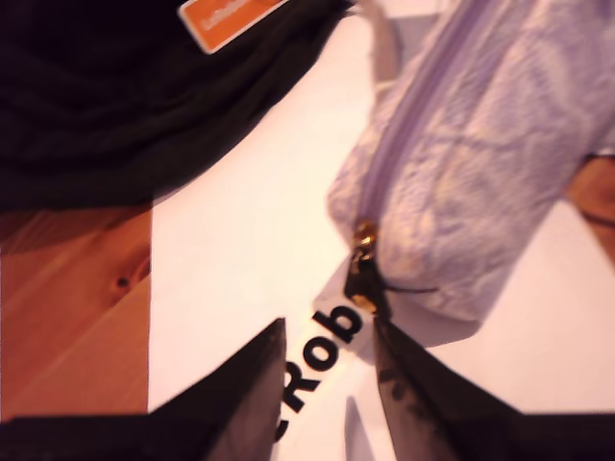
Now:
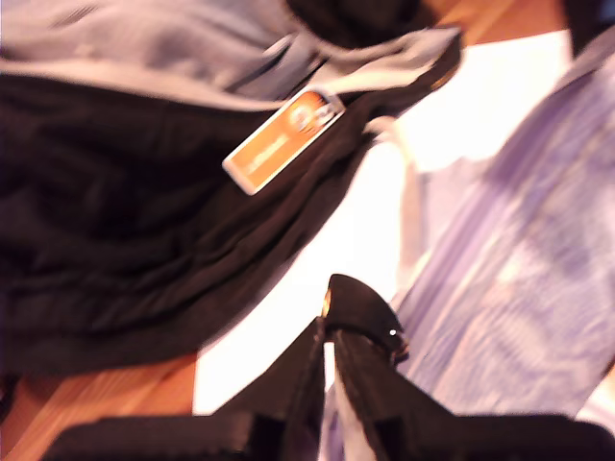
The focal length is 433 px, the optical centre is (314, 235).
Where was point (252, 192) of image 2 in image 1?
[210, 51]
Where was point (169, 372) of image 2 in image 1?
[115, 221]
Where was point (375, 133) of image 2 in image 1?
[346, 2]
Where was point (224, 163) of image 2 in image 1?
[179, 11]
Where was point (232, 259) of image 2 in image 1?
[193, 106]
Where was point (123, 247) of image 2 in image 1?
[66, 70]
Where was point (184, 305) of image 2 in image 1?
[135, 149]
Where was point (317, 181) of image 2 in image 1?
[289, 38]
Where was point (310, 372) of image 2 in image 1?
on the gripper
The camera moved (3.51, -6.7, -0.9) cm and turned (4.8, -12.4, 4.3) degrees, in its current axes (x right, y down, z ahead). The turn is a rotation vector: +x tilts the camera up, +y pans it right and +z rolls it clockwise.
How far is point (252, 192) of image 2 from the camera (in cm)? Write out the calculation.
Same point in image 1: (210, 51)
Lens distortion: small
With the camera's turn undone = (210, 51) rotated by (-4.8, 12.4, -4.3) degrees = (296, 102)
Shift in y = 102 − 192 = -90 px
Pixels from centre = 102 − 235 = -133 px
Depth = (focal length × move down − pixels from centre × move ahead) / shift = (433 × (-6.7) − (-133) × (-0.9)) / (-90) = (-2901.1 − 119.7) / (-90) = -3020.8 / (-90) = 33.6 cm
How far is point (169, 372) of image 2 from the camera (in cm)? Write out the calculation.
Same point in image 1: (115, 221)
Lens distortion: small
With the camera's turn undone = (115, 221) rotated by (-4.8, 12.4, -4.3) degrees = (220, 268)
Shift in y = 268 − 372 = -104 px
Pixels from centre = 268 − 235 = 33 px
Depth = (focal length × move down − pixels from centre × move ahead) / shift = (433 × (-6.7) − 33 × (-0.9)) / (-104) = (-2901.1 − (-29.7)) / (-104) = -2871.4 / (-104) = 27.6 cm
